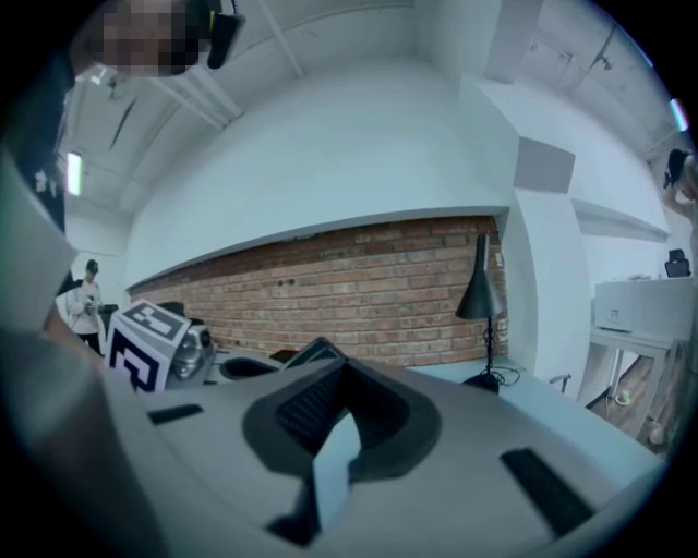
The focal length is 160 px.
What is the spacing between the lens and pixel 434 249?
2.165ft

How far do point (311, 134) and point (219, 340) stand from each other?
4.533 ft

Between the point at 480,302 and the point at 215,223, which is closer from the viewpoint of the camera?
the point at 480,302

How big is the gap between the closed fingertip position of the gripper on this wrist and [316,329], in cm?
68.7

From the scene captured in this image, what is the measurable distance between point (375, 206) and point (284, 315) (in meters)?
0.667

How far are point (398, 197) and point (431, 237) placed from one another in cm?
22.9

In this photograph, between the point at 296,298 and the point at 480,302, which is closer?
the point at 480,302

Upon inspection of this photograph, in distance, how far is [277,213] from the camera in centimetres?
68.9

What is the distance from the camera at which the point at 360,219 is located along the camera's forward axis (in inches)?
24.71

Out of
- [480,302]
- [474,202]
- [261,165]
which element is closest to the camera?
[480,302]

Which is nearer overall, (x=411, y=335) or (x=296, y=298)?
(x=411, y=335)

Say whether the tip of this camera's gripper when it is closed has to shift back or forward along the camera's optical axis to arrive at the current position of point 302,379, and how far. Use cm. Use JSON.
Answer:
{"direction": "back", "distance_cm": 2.5}

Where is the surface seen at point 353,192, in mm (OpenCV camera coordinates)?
(10, -353, 615)

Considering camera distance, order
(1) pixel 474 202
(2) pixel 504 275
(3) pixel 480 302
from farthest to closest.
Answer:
1. (2) pixel 504 275
2. (1) pixel 474 202
3. (3) pixel 480 302

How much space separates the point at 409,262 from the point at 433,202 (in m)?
0.262

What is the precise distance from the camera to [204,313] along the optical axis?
3.109 feet

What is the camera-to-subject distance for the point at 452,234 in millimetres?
645

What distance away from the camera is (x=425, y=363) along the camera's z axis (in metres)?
0.635

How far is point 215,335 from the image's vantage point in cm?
90.9

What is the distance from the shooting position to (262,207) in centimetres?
71.3

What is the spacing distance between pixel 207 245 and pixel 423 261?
1198mm

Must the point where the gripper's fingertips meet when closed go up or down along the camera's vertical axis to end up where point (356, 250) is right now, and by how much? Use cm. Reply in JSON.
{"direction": "up", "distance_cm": 18.7}

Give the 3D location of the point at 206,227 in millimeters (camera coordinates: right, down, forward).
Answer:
(-922, -335, 818)

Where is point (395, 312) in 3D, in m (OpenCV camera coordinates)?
(0.188, 0.140, 0.681)

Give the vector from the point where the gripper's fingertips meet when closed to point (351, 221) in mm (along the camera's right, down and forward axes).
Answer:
(8, -288, 538)

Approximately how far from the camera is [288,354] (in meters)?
0.695

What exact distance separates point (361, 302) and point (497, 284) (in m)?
0.627
